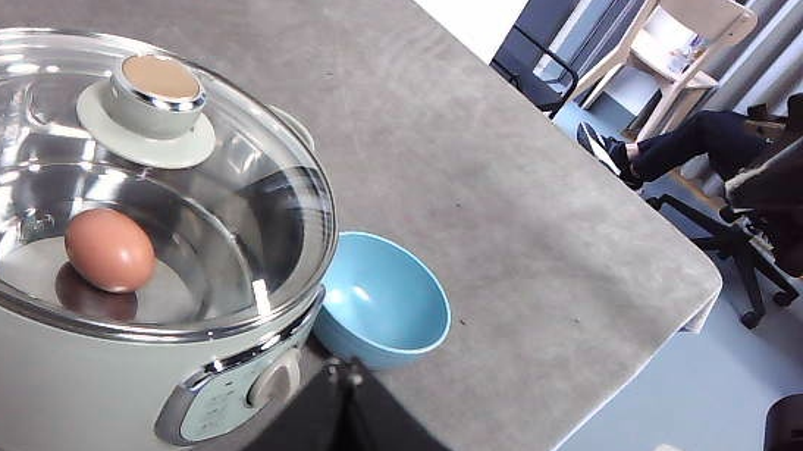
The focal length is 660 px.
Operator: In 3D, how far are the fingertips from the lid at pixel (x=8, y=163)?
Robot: 350 millimetres
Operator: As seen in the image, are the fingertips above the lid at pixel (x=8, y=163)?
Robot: no
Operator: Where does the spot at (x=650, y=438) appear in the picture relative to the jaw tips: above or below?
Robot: below
